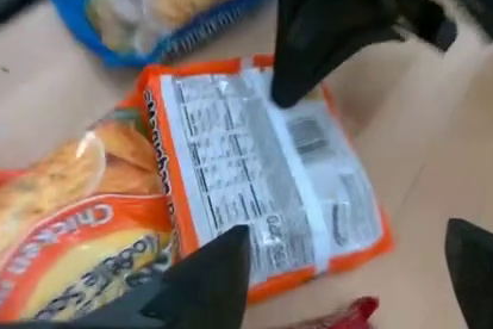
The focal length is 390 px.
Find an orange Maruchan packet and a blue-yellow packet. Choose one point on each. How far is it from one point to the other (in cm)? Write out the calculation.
Orange Maruchan packet: at (261, 169), depth ≈ 20.3 cm
Blue-yellow packet: at (142, 13), depth ≈ 23.6 cm
Gap in the image plane ≈ 12.4 cm
Depth gap = 23.6 − 20.3 = 3.3 cm
Distance = √(gap in the image plane² + depth gap²) = √(12.4² + 3.3²) = 12.8 cm
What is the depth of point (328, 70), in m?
0.22
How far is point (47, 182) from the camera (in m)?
0.18
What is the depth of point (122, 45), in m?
0.24
